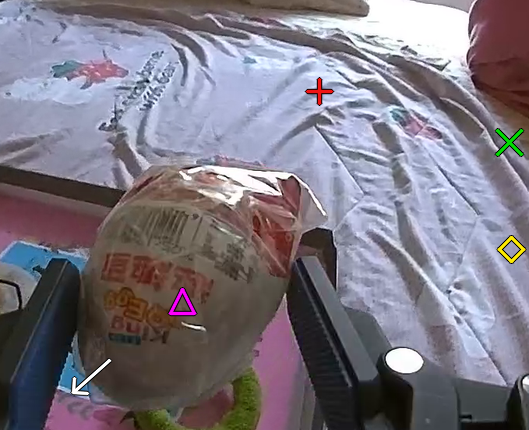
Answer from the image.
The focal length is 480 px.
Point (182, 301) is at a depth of 0.102 m.
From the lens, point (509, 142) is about 0.556 m away.
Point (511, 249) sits 0.408 m from the camera.
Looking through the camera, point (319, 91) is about 0.640 m away.
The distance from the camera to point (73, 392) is 0.243 m.
